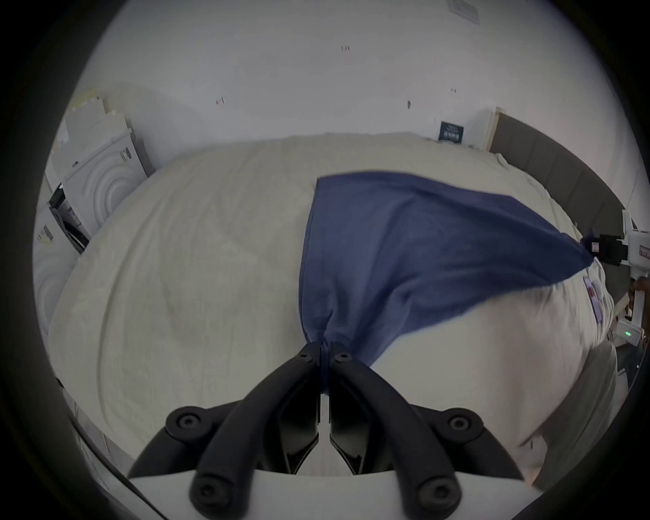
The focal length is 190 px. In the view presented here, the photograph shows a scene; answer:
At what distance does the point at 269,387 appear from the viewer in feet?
0.21

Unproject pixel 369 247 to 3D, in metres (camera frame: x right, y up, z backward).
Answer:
(0.061, 0.018, -0.265)

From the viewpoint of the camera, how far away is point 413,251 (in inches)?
10.27

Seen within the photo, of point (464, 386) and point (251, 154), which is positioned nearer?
point (464, 386)

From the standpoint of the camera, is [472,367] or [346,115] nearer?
[472,367]

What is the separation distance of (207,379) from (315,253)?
21.7 centimetres

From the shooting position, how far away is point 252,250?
11.47 inches

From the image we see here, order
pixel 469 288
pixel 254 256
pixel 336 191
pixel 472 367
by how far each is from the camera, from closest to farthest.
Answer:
pixel 472 367
pixel 469 288
pixel 254 256
pixel 336 191

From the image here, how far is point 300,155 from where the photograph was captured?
0.56 metres

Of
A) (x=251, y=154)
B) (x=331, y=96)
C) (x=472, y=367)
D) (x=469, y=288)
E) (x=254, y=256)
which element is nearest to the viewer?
(x=472, y=367)

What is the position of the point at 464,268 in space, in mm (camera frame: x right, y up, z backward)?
(208, -11, -238)

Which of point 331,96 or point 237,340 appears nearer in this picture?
point 237,340

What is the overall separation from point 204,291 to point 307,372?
0.779ft

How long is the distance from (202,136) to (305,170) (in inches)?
33.41

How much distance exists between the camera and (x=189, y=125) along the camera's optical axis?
2.337 ft

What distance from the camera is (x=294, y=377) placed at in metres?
0.07

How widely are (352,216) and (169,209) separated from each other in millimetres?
476

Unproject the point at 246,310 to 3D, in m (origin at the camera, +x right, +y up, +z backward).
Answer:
(-0.101, -0.063, -0.227)

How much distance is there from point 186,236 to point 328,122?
87.8 centimetres

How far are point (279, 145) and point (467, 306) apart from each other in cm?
78.9

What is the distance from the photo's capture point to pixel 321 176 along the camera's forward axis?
0.44 metres

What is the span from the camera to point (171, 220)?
0.36m

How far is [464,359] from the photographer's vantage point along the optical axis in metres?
0.17
